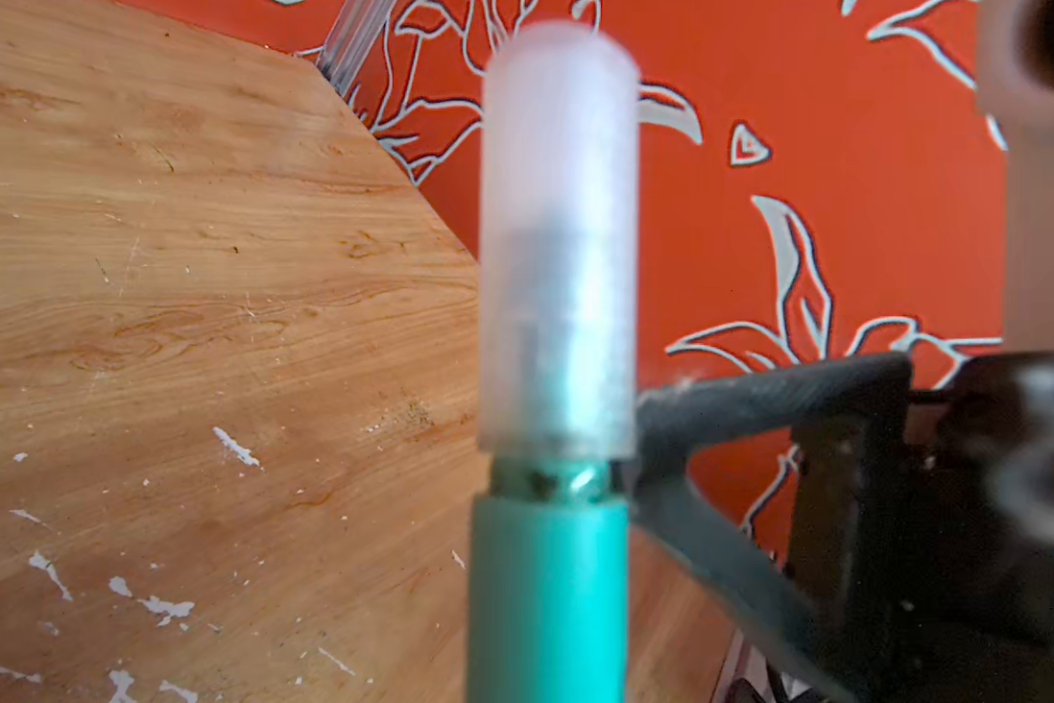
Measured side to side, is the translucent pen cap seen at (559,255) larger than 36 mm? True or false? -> False
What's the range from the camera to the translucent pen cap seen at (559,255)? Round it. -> Roughly 6 cm
